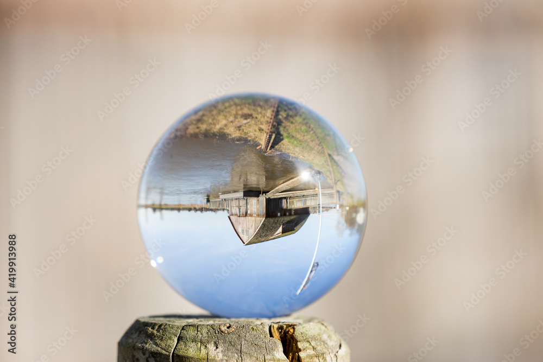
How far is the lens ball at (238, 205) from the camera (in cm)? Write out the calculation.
Opposite edges: (137, 209), (366, 209)
Physical span ≈ 7.0 cm
Span in pixels = 366 − 137 = 229 px
Focal length ≈ 1410 px
Distance = focal length × physical span ÷ span in pixels = 1410 × 7.0 ÷ 229 = 43.1 cm
